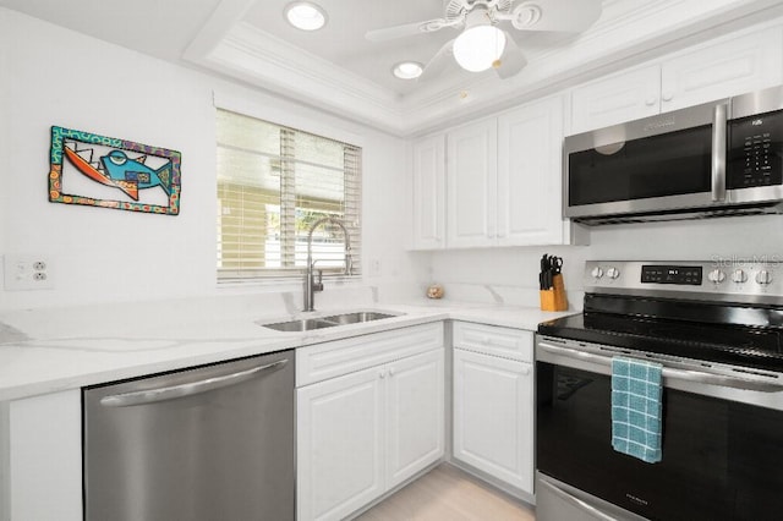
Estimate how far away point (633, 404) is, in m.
1.371
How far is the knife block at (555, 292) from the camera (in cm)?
218.9
